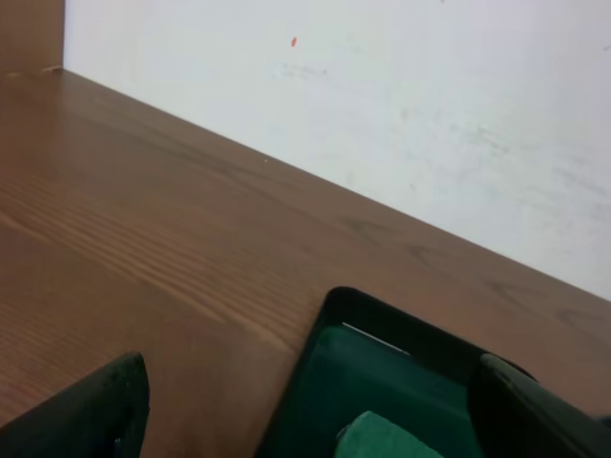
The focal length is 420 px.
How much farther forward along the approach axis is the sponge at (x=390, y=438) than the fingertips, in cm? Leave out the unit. 9.9
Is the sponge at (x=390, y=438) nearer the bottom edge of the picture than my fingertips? yes
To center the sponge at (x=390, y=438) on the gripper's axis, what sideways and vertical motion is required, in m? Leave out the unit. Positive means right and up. (0.049, -0.152)
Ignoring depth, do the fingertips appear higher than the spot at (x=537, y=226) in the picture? no
